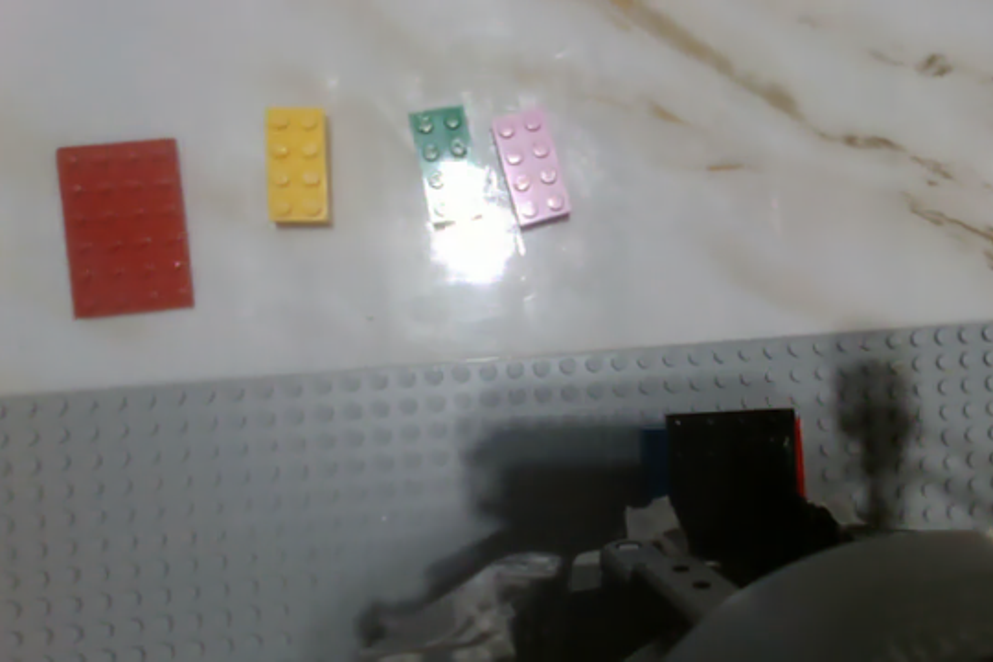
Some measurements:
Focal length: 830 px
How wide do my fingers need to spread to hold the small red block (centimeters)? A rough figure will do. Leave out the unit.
3
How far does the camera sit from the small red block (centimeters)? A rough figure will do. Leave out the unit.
23
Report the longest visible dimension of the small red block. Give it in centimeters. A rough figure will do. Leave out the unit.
5
